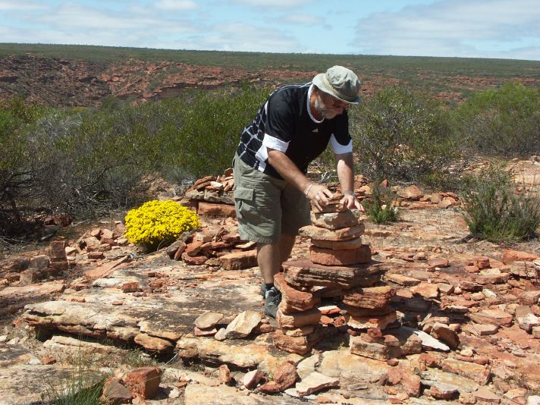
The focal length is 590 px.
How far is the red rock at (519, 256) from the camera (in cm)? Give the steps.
Opposite edges: (502, 260), (537, 256)
Real span ≈ 34.3 cm
Apparent span = √((537 - 502)² + (260 - 256)²) = 35 px
Depth = focal length × real span / apparent span = 590 × 34.3 / 35 = 578.2 cm
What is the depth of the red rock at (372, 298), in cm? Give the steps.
Opposite edges: (342, 301), (394, 295)
Real span ≈ 33.9 cm
Apparent span = √((394 - 342)² + (301 - 295)²) = 52 px
Depth = focal length × real span / apparent span = 590 × 33.9 / 52 = 384.6 cm
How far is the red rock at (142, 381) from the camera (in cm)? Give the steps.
Opposite edges: (122, 380), (161, 380)
Real span ≈ 23.2 cm
Apparent span = 161 - 122 = 39 px
Depth = focal length × real span / apparent span = 590 × 23.2 / 39 = 351.0 cm
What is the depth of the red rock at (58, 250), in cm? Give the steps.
Opposite edges: (56, 240), (56, 259)
Real span ≈ 23.2 cm
Apparent span = 259 - 240 = 19 px
Depth = focal length × real span / apparent span = 590 × 23.2 / 19 = 720.4 cm
